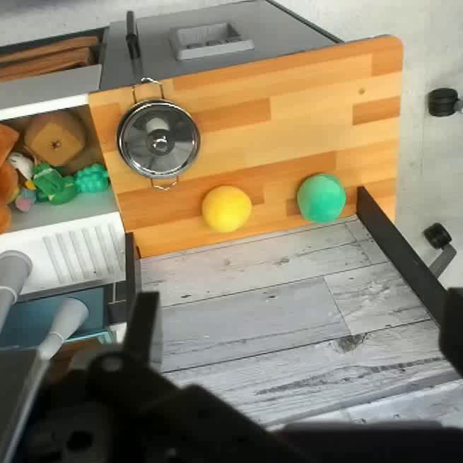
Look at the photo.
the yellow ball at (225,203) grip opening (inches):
2.6
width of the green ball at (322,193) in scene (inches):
2.5
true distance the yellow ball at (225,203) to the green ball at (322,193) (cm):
13.0
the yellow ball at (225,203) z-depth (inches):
27.5
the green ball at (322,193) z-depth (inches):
27.0
